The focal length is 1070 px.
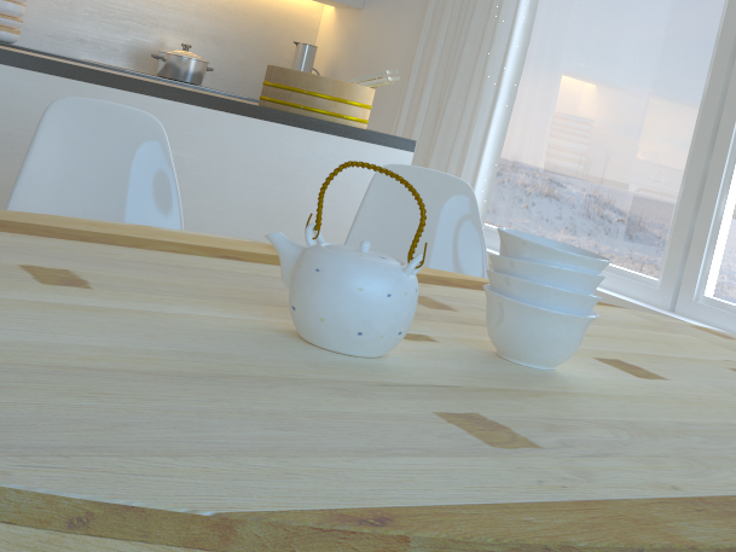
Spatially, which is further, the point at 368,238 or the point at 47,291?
the point at 368,238

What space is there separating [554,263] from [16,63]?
1.87 meters

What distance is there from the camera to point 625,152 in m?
4.26

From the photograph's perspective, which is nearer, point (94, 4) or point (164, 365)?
point (164, 365)

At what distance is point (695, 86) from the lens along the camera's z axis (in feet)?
13.2

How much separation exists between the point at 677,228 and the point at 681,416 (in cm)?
282

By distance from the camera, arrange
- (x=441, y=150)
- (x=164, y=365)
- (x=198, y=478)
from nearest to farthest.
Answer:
1. (x=198, y=478)
2. (x=164, y=365)
3. (x=441, y=150)

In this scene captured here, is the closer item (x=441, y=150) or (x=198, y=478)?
(x=198, y=478)

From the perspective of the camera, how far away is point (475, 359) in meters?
1.35

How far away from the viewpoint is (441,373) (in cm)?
123

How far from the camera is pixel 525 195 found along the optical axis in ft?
15.3

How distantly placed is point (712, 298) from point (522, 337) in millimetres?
2725

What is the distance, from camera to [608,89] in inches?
171

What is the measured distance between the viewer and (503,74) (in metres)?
4.60

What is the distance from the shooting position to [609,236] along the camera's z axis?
169 inches

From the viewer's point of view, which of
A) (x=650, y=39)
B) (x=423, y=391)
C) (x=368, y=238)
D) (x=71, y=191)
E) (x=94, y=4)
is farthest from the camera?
(x=94, y=4)

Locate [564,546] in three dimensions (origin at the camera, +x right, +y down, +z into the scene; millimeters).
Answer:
(139, 190, 791)

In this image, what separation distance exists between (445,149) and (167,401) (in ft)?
13.2

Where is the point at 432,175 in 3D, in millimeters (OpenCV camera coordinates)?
(156, -245, 2605)

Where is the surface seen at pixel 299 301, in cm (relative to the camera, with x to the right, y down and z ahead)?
(-8, 3, 120)

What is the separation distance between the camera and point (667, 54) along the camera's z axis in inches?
162

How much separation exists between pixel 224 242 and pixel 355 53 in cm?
398

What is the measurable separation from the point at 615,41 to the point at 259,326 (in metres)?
3.45
